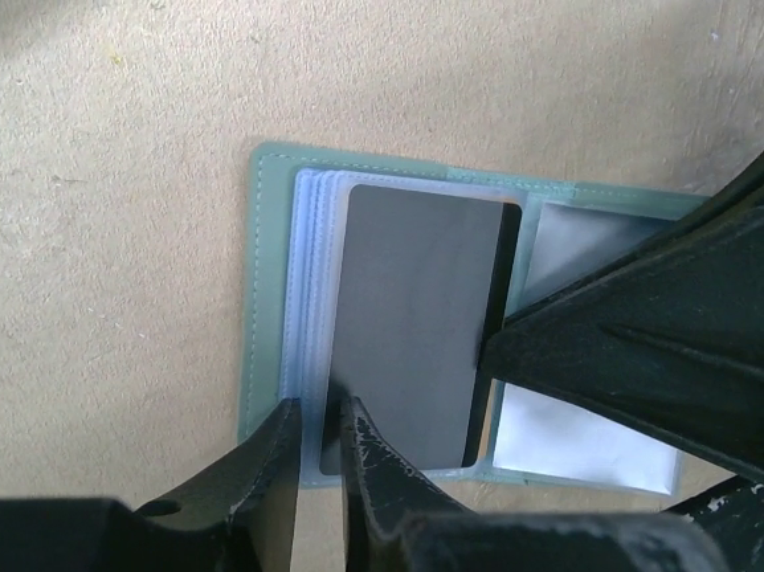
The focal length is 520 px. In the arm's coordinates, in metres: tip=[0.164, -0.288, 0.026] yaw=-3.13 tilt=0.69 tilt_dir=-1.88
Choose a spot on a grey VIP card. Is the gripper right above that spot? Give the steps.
Grey VIP card: at (427, 254)
Spot straight below the gripper: (313, 397)
Gap right in the picture ~ 0.035 m
Gap up in the picture ~ 0.044 m
Picture right, in the arm's axes = (cos(yaw), sin(yaw)) = (cos(-3.13), sin(-3.13)) = (-1.000, -0.012)
Picture up, in the arm's axes = (-sin(yaw), cos(yaw)) = (0.012, -1.000)
Move = gap right * picture right + gap up * picture up = 0.035 * (-1.000, -0.012) + 0.044 * (0.012, -1.000) = (-0.034, -0.044) m
Target = tip + move = (0.164, -0.288) + (-0.034, -0.044) = (0.130, -0.332) m
Distance to move = sqrt((-0.034)**2 + (-0.044)**2) = 0.056 m
Lined up (within 0.02 m)? 0.056 >= 0.02, so no
